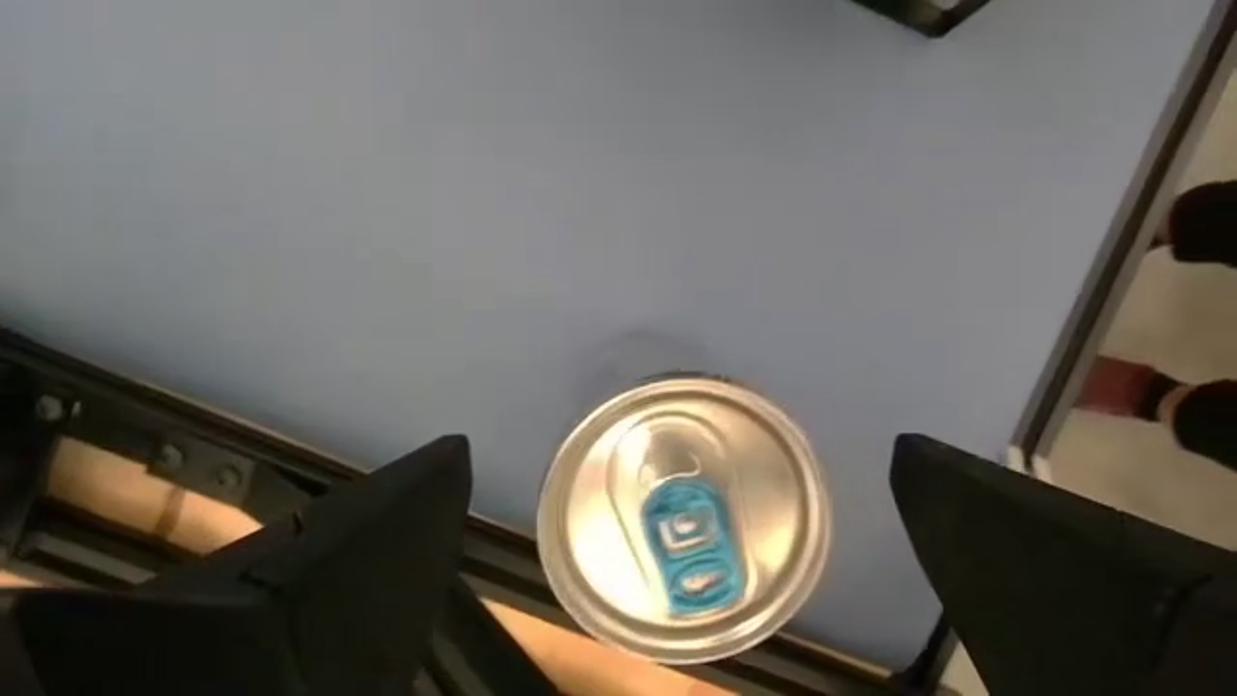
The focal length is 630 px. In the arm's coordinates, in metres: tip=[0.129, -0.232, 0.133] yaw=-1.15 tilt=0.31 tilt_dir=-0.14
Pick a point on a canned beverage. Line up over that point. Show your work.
Canned beverage: pixel (681, 521)
Where the gripper would land: (592, 374)
Offset right in the picture ~ 0.005 m
Offset up in the picture ~ -0.018 m
Picture right, in the arm's axes = (cos(yaw), sin(yaw)) = (cos(-1.15), sin(-1.15)) = (0.408, -0.913)
Picture up, in the arm's axes = (-sin(yaw), cos(yaw)) = (0.913, 0.408)
Move = offset right * picture right + offset up * picture up = 0.005 * (0.408, -0.913) + (-0.018) * (0.913, 0.408) = (-0.014, -0.012) m
New position = tip + move = (0.129, -0.232) + (-0.014, -0.012) = (0.115, -0.244) m
Length of the move = sqrt((-0.014)**2 + (-0.012)**2) = 0.018 m
Lined up already (within 0.02 m)? 0.018 < 0.02, so yes
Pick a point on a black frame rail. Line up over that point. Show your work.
Black frame rail: pixel (194, 464)
Where the gripper would land: (592, 374)
Offset right in the picture ~ -0.142 m
Offset up in the picture ~ -0.028 m
Picture right, in the arm's axes = (cos(yaw), sin(yaw)) = (cos(-1.15), sin(-1.15)) = (0.408, -0.913)
Picture up, in the arm's axes = (-sin(yaw), cos(yaw)) = (0.913, 0.408)
Move = offset right * picture right + offset up * picture up = -0.142 * (0.408, -0.913) + (-0.028) * (0.913, 0.408) = (-0.083, 0.118) m
New position = tip + move = (0.129, -0.232) + (-0.083, 0.118) = (0.046, -0.114) m
Length of the move = sqrt((-0.083)**2 + 0.118**2) = 0.144 m
Lined up already (within 0.02 m)? 0.144 >= 0.02, so no
